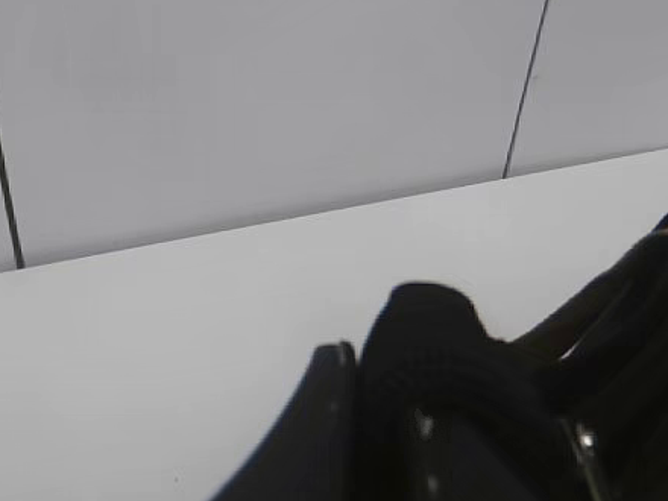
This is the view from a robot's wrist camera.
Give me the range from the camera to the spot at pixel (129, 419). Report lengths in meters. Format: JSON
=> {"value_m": 0.366}
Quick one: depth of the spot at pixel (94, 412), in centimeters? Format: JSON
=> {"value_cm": 36.9}
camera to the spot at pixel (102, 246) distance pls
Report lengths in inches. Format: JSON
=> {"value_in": 18.6}
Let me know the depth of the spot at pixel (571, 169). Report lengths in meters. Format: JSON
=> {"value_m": 0.579}
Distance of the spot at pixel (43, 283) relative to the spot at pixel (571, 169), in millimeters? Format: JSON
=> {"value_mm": 390}
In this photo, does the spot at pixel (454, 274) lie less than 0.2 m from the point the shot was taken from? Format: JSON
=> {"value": false}
